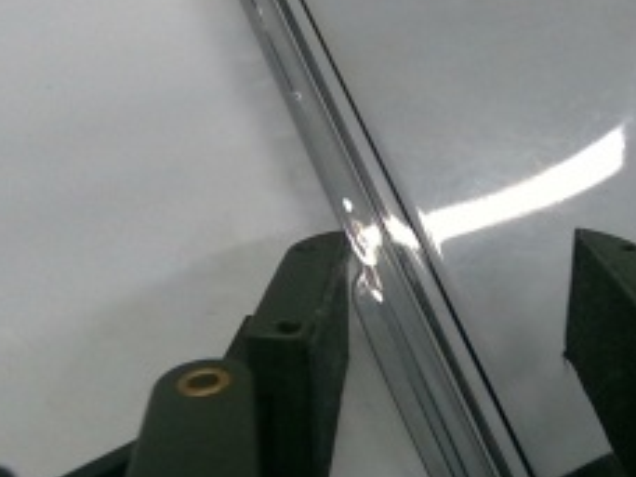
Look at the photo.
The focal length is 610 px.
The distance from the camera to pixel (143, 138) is 13.4 cm.
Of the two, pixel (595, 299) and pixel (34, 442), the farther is pixel (34, 442).
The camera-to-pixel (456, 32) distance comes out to 14.8 cm.
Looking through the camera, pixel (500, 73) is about 14.2 cm away.
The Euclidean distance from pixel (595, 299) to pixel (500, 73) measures 7.9 cm.
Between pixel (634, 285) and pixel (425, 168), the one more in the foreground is pixel (634, 285).
